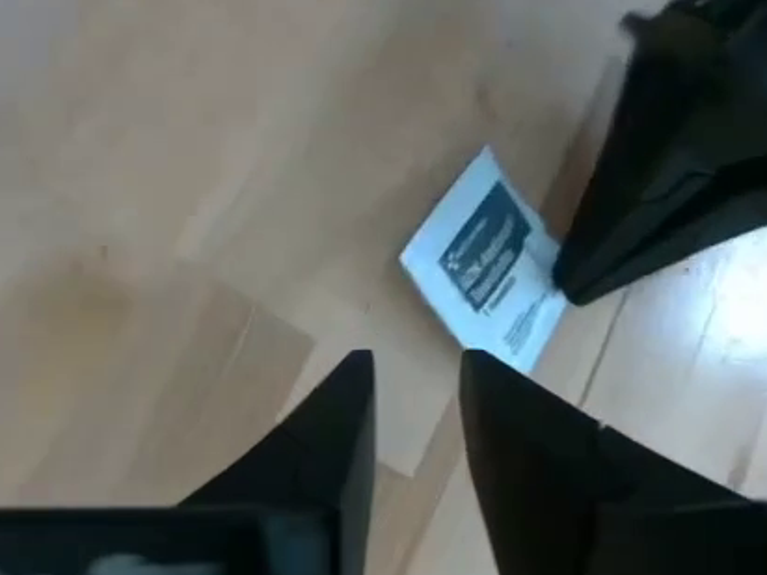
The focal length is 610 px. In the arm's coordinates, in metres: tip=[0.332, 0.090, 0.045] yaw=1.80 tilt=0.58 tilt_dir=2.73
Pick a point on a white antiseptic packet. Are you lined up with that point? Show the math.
White antiseptic packet: at (481, 252)
Where the gripper would land: (338, 370)
Error right in the picture ≈ 0.044 m
Error up in the picture ≈ 0.033 m
Picture right, in the arm's axes = (cos(yaw), sin(yaw)) = (cos(1.80), sin(1.80)) = (-0.227, 0.974)
Picture up, in the arm's axes = (-sin(yaw), cos(yaw)) = (-0.974, -0.227)
Move = error right * picture right + error up * picture up = 0.044 * (-0.227, 0.974) + 0.033 * (-0.974, -0.227) = (-0.042, 0.035) m
Target = tip + move = (0.332, 0.090) + (-0.042, 0.035) = (0.290, 0.125) m
Distance to move = sqrt((-0.042)^2 + 0.035^2) = 0.055 m
Lined up (within 0.02 m)? 0.055 >= 0.02, so no
